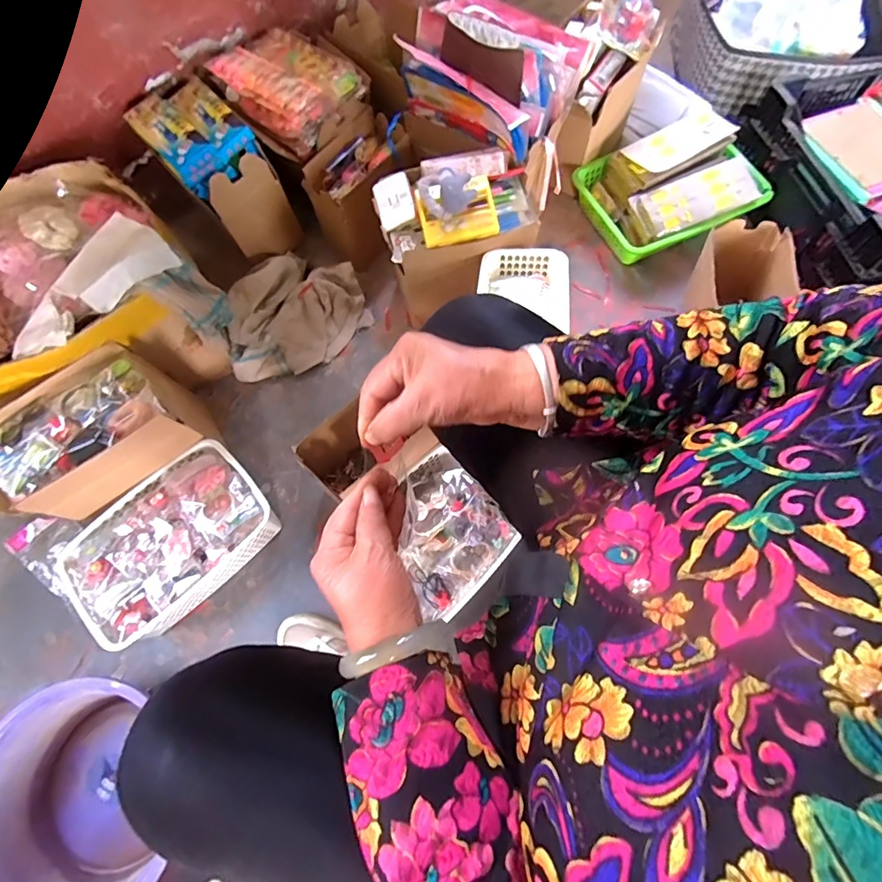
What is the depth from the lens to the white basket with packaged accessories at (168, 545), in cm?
75.6
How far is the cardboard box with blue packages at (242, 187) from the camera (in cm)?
90.1
